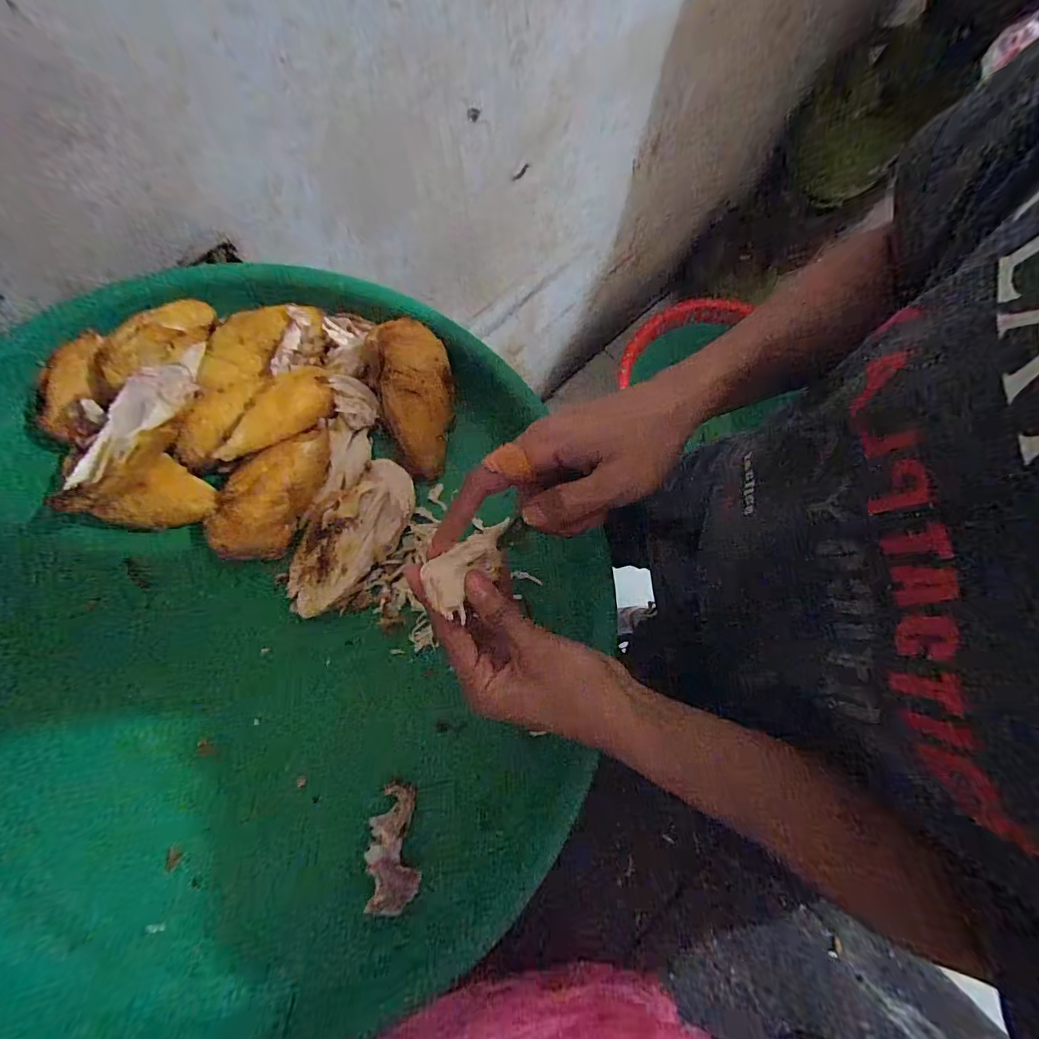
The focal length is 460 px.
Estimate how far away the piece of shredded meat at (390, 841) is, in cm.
33.7
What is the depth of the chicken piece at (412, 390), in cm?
38.9
